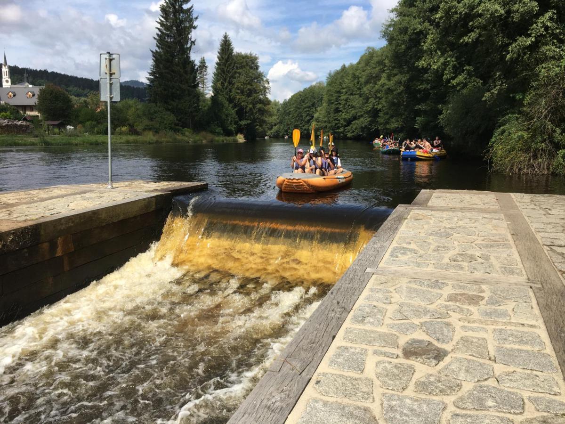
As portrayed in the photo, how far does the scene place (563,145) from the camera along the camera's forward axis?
1603 centimetres

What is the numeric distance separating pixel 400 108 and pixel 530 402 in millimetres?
36753

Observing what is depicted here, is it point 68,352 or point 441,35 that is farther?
point 441,35

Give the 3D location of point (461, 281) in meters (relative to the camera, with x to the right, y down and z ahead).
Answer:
(1.86, 0.72, 4.45)

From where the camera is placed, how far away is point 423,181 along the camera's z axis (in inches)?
655

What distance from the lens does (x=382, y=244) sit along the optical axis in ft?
18.8

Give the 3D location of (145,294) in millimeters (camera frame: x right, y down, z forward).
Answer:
(-2154, 1294, 6746)

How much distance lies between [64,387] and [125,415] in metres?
0.87

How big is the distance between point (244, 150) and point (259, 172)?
20340 millimetres

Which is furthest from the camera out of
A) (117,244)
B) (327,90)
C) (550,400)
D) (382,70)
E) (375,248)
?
(327,90)

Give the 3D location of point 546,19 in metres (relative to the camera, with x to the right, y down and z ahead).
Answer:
(9.13, -6.66, 14.79)

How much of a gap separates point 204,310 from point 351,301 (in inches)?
108

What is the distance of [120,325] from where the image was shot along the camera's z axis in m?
5.62

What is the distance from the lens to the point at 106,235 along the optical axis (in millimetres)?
7480

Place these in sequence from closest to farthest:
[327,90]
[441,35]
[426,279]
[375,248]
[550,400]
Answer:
1. [550,400]
2. [426,279]
3. [375,248]
4. [441,35]
5. [327,90]

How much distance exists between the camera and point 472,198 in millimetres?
9102

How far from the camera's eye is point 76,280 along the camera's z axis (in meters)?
6.85

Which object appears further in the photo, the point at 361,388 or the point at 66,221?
the point at 66,221

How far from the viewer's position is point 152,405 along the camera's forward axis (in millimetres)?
4008

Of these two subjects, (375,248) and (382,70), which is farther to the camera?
(382,70)

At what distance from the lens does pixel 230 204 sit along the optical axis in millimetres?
9375

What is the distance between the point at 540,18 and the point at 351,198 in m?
9.82

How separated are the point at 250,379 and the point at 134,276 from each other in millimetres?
4033
